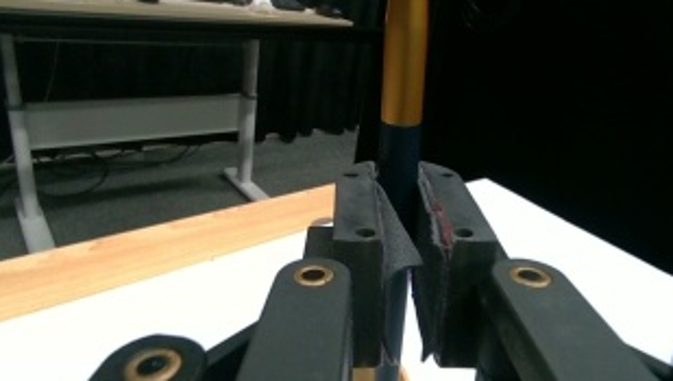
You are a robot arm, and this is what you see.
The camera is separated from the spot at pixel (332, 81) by 242 cm.
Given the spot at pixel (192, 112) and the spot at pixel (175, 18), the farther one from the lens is the spot at pixel (192, 112).
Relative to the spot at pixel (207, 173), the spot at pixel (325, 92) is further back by 41 cm.
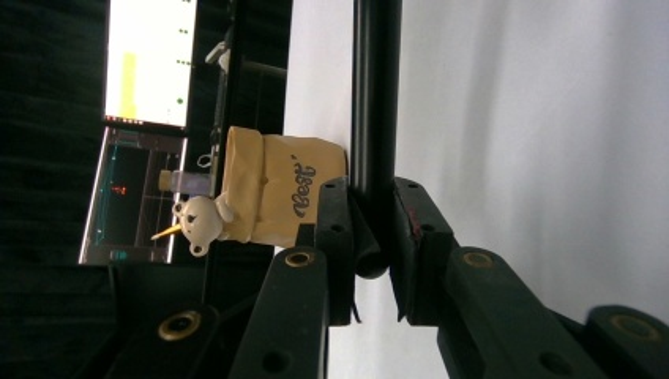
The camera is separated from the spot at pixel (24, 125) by 174 cm.
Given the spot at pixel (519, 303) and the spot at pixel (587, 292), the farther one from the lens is the spot at pixel (587, 292).
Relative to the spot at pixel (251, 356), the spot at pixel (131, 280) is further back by 149 cm.
